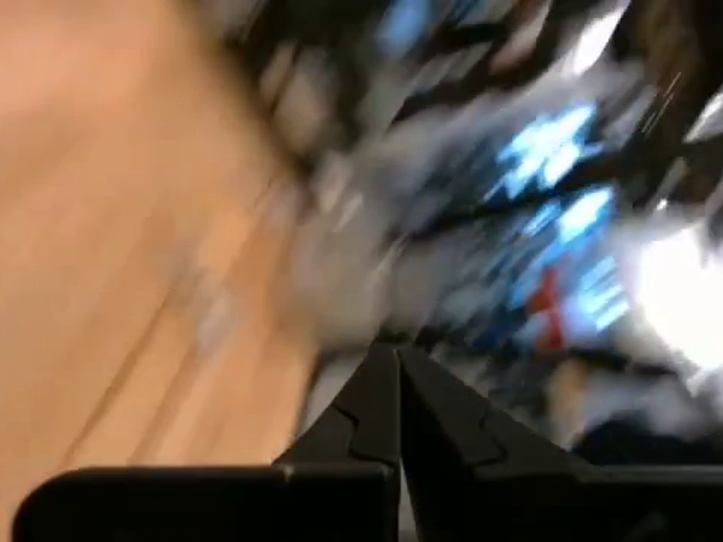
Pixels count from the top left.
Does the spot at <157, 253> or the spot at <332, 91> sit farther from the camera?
spot at <332, 91>
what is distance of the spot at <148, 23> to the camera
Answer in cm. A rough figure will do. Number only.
53
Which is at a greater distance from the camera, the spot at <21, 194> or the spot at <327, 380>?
spot at <327, 380>
